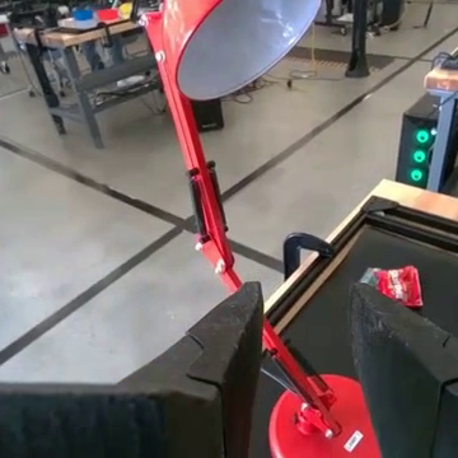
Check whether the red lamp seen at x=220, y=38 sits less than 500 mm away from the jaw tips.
yes
